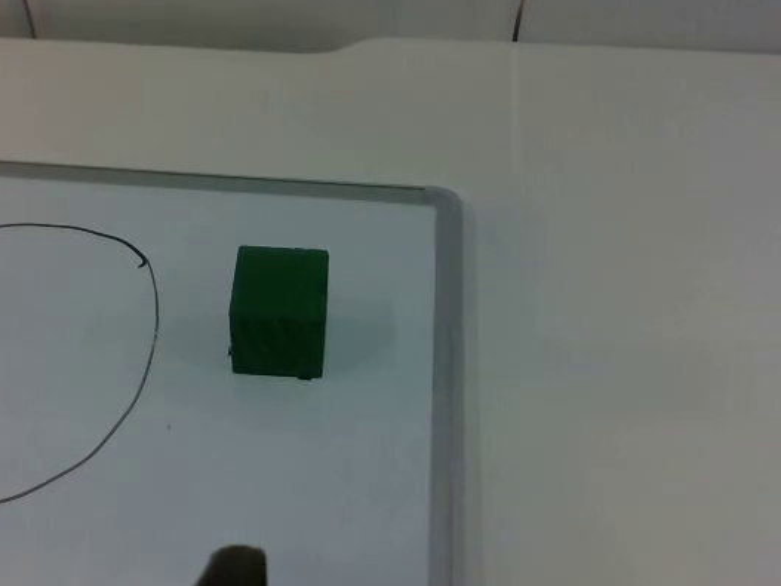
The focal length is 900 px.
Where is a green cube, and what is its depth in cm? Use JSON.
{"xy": [279, 294], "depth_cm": 45.4}
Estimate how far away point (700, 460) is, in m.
0.454
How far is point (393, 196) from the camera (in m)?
0.590
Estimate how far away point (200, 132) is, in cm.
64.4
